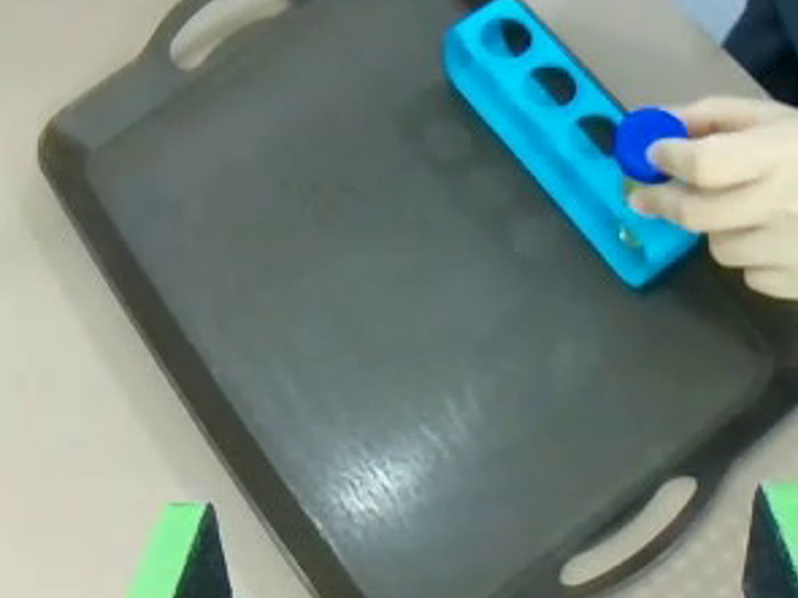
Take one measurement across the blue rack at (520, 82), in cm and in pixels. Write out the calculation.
Actual size ≈ 17.2 cm
Edges: (468, 18), (677, 258)
Size in pixels = sqrt((677 - 468)^2 + (258 - 18)^2) = 318 px
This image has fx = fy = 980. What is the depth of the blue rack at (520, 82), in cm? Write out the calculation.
Depth = focal length * actual size / size in pixels = 980 * 17.2 / 318 = 53.0 cm
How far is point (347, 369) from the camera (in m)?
0.52
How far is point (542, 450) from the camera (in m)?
0.50
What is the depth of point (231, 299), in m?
0.53
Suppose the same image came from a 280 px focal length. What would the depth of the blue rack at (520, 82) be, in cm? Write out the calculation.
Depth = focal length * actual size / size in pixels = 280 * 17.2 / 318 = 15.1 cm
